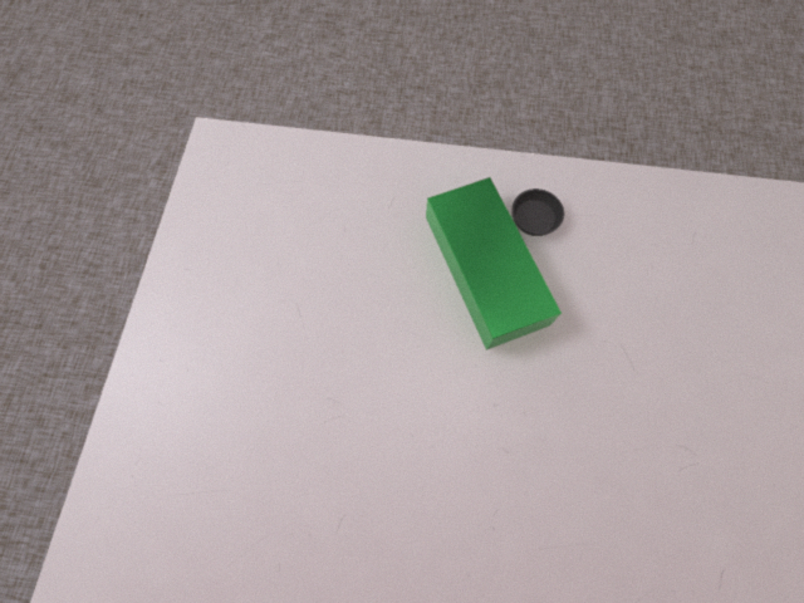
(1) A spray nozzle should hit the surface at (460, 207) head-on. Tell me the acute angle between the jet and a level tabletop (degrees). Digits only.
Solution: 90
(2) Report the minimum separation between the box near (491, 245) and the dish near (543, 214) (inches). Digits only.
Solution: 0.6
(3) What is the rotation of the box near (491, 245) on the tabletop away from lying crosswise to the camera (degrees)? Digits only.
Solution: 69
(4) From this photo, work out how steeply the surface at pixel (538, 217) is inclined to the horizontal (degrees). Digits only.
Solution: 0
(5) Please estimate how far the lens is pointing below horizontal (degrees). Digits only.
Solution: 70
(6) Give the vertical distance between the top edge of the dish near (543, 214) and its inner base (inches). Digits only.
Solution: 0.5
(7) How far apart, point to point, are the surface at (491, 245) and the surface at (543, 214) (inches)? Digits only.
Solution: 4.2
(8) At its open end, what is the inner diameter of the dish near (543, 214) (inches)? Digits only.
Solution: 2.2
